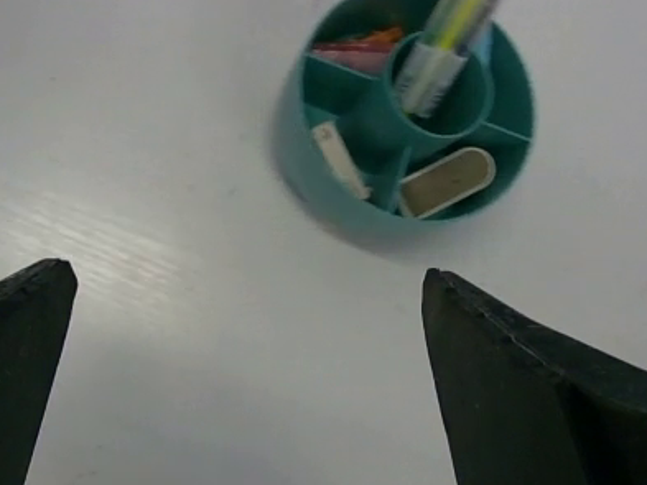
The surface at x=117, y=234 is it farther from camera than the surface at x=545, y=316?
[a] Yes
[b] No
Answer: b
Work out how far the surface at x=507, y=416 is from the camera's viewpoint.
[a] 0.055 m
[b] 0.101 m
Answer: b
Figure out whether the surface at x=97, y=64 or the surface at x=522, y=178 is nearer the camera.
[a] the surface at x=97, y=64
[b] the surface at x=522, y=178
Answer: a
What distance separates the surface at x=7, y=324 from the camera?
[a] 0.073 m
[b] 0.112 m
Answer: b
